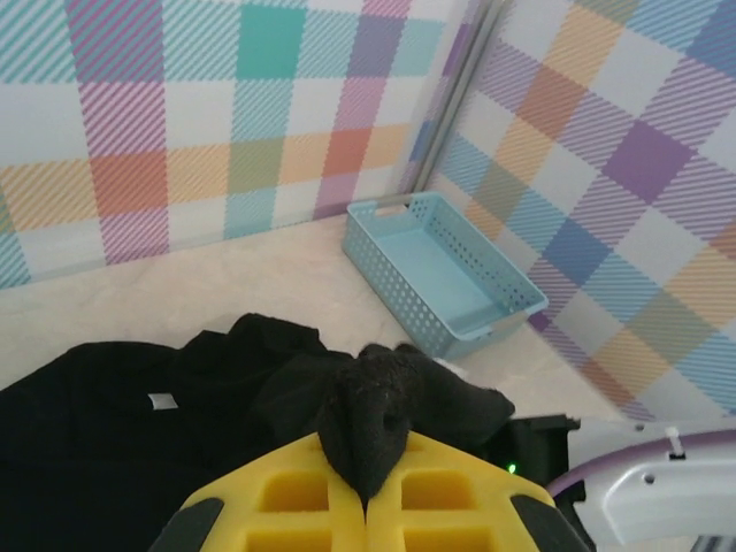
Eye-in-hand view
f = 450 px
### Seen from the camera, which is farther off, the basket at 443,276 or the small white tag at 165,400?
The basket

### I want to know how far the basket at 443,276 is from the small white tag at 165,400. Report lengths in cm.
49.2 cm

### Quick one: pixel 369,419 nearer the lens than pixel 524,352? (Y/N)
Y

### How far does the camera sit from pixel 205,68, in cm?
52.8 cm

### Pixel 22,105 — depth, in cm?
44.3 cm

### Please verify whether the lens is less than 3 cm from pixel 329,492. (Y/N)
N

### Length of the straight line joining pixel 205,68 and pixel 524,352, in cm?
61.0 cm

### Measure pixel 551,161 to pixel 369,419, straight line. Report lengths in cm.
76.9 cm

